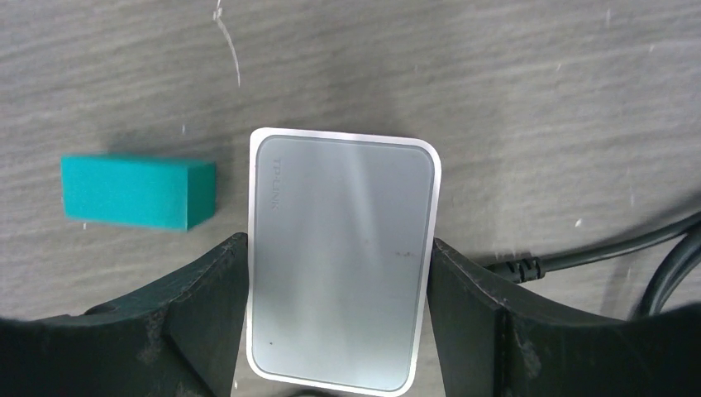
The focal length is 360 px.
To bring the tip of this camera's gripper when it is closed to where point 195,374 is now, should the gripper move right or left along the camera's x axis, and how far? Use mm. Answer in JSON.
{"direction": "left", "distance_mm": 35}

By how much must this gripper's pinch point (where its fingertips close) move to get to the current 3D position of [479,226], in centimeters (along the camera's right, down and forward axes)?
(6.0, -0.8, 0.4)

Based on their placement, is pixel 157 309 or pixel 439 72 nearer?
pixel 157 309

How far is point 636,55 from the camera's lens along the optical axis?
0.136 metres

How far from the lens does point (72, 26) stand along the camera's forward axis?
0.479 ft

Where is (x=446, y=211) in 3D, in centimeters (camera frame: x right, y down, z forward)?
(4.3, 0.4, 15.2)

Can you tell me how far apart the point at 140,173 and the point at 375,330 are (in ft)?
0.342

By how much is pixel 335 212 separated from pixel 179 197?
5.9cm

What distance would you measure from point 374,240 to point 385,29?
8.3 centimetres

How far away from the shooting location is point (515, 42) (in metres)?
0.138

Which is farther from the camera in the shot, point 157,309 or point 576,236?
point 576,236

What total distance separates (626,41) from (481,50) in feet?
0.179

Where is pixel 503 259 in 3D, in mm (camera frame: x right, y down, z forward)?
(68, 24, 155)

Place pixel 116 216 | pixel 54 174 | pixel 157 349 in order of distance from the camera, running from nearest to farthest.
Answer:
pixel 157 349, pixel 116 216, pixel 54 174

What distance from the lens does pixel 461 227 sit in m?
0.153

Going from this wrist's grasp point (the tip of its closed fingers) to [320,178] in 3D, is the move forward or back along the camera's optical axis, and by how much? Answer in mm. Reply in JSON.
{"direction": "back", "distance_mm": 27}

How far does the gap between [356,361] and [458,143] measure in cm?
9.5

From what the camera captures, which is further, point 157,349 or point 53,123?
point 53,123

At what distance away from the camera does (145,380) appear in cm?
6.8

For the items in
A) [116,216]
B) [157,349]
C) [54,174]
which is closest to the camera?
[157,349]

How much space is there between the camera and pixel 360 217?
0.124 m

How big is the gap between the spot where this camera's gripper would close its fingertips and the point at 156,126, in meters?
0.093

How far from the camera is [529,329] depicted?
6.6cm

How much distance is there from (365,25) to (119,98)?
0.108m

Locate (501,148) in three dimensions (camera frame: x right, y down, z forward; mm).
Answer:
(64, -22, 146)

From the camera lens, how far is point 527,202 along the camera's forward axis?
0.491 ft

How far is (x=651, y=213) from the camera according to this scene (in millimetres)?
148
